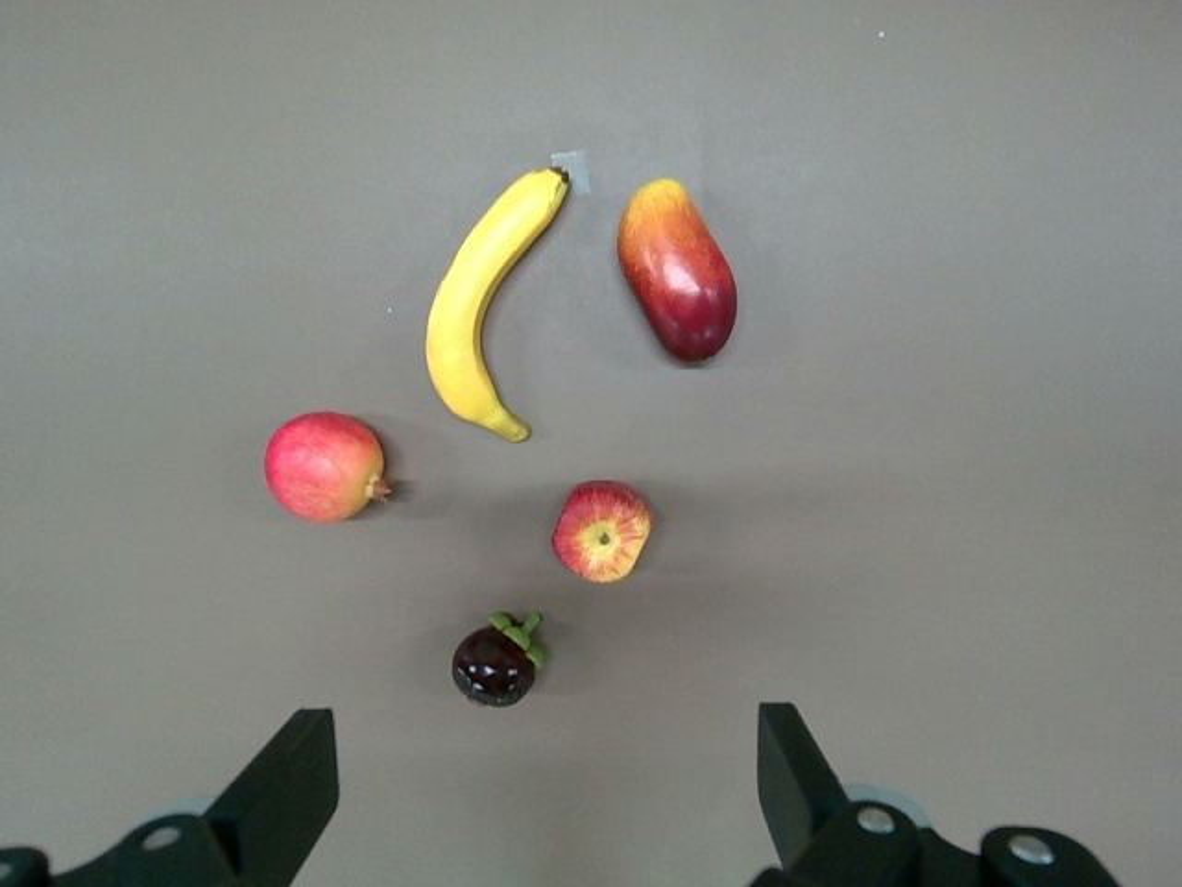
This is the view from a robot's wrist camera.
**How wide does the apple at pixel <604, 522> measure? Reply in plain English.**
Around 6.0 cm, I'd say.

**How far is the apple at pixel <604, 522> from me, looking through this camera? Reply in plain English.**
I'd say 48.5 cm.

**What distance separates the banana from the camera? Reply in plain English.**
Maybe 47.1 cm.

